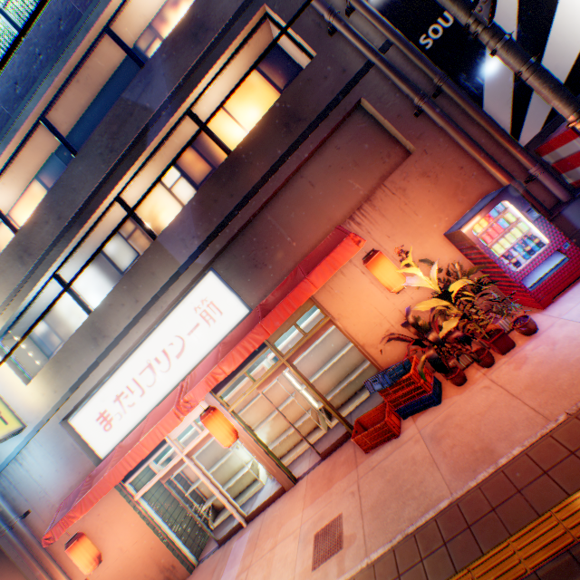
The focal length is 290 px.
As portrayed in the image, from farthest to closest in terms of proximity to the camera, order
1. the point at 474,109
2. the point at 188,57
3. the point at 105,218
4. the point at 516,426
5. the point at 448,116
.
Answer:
the point at 105,218 → the point at 188,57 → the point at 448,116 → the point at 474,109 → the point at 516,426

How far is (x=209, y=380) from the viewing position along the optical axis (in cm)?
616

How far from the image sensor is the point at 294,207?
22.6 ft

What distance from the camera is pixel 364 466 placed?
563 cm

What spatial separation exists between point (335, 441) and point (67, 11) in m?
12.4

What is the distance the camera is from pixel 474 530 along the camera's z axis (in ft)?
10.5

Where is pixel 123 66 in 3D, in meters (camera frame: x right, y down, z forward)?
(-4.64, -6.23, 8.09)

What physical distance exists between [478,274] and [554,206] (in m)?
1.86

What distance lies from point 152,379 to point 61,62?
27.3ft

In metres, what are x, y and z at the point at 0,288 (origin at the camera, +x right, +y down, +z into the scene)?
(-7.96, -0.04, 7.97)

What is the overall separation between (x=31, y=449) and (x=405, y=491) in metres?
9.93

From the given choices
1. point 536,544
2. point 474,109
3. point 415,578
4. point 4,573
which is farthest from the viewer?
point 4,573

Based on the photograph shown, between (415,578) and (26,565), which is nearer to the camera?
(415,578)

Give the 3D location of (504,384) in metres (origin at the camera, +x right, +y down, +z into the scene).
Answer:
(3.36, 1.48, 4.55)

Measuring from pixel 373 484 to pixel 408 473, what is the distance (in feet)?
2.44

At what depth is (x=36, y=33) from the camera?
7297 mm

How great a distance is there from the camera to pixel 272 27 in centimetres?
692

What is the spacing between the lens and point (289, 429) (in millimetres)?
8711

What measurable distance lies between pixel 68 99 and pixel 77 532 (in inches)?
450

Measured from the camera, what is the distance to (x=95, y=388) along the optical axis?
8.02 meters

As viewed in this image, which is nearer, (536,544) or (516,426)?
(536,544)

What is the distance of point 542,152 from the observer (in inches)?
223

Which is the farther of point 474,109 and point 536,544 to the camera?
point 474,109
